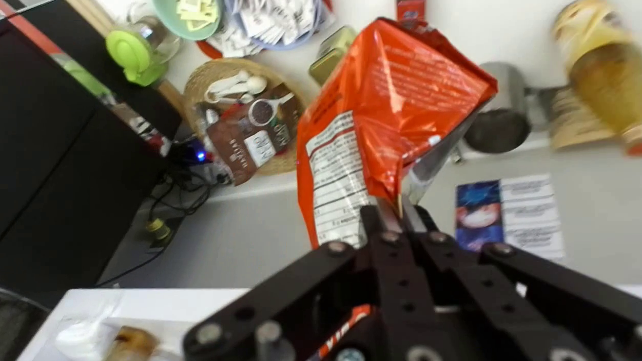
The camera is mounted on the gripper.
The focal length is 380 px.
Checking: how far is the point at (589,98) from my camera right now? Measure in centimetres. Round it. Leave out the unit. 44
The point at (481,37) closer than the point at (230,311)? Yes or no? no
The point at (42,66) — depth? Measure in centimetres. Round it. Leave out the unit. 62
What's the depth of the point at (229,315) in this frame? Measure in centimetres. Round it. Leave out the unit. 9
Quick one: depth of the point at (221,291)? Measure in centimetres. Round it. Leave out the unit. 41
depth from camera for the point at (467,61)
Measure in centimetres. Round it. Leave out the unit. 16
